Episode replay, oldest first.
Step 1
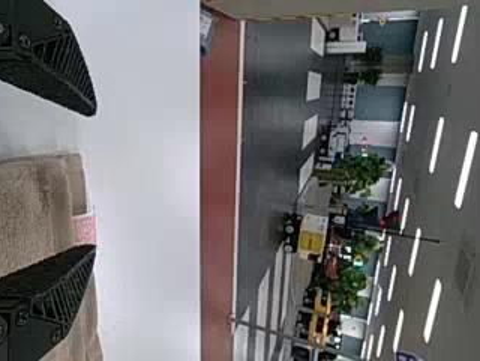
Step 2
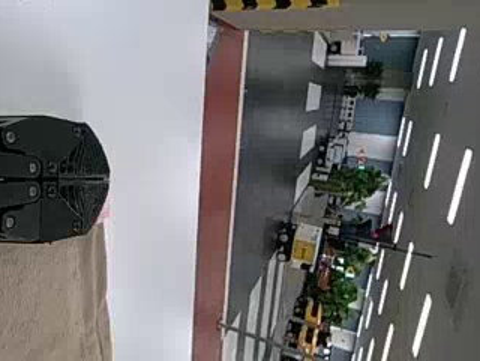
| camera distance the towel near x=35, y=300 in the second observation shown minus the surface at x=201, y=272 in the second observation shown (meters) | -2.55 |
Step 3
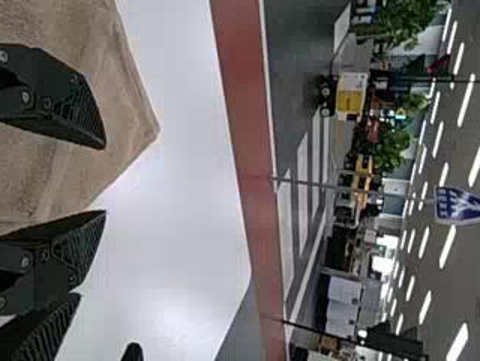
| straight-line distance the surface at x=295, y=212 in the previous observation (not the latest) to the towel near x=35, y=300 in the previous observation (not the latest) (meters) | 6.52 |
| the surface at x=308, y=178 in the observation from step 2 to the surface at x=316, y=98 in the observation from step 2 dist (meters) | 2.00 |
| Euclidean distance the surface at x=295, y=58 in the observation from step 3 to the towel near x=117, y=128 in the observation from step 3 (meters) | 3.93 |
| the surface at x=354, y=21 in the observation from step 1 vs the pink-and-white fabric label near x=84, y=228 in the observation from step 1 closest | pink-and-white fabric label near x=84, y=228 in the observation from step 1 |
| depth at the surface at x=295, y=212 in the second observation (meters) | 6.59 |
